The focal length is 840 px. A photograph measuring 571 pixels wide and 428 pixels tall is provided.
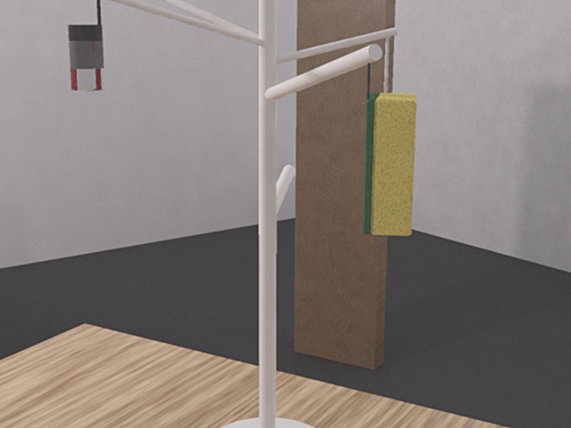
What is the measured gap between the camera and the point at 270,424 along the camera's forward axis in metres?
0.848

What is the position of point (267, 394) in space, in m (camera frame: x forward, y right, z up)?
(0.840, -0.018, -0.181)

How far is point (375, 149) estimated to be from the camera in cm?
63.2

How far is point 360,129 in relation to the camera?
2481 millimetres

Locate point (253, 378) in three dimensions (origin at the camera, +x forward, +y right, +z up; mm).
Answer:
(1056, -40, -208)

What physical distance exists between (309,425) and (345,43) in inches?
16.09

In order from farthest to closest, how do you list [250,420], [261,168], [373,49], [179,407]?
[179,407], [250,420], [261,168], [373,49]

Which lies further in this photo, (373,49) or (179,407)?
(179,407)

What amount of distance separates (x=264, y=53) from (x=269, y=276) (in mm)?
213

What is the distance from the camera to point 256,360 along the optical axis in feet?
8.838

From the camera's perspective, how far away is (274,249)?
809 mm

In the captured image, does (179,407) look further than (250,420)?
Yes

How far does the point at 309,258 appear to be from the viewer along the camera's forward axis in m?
2.657

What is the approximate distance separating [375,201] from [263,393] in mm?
290

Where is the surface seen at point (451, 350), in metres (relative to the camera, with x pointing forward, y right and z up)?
(2.784, 0.551, -0.453)

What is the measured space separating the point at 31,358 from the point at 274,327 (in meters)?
0.443

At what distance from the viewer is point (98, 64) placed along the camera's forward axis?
0.644m

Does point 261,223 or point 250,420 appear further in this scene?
point 250,420

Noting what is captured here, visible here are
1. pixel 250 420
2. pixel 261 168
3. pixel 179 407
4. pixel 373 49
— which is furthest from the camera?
pixel 179 407

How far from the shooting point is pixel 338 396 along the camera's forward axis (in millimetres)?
1008

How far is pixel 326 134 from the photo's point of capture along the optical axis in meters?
2.539

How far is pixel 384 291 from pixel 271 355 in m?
1.810

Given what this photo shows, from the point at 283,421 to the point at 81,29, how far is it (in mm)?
487
